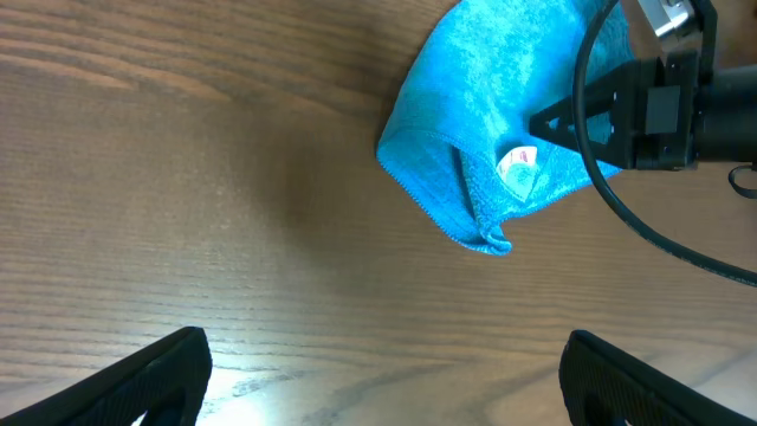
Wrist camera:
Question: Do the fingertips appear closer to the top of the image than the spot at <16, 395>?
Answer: Yes.

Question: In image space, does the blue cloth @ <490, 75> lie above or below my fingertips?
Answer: In the picture, the blue cloth @ <490, 75> is above the fingertips.

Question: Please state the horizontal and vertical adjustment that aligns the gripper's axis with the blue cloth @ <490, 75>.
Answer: The in-plane displacement from the gripper axis to the blue cloth @ <490, 75> amounts to 0.084 m to the right and 0.038 m up.

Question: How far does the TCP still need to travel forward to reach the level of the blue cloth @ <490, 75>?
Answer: That'd be 0.242 m.

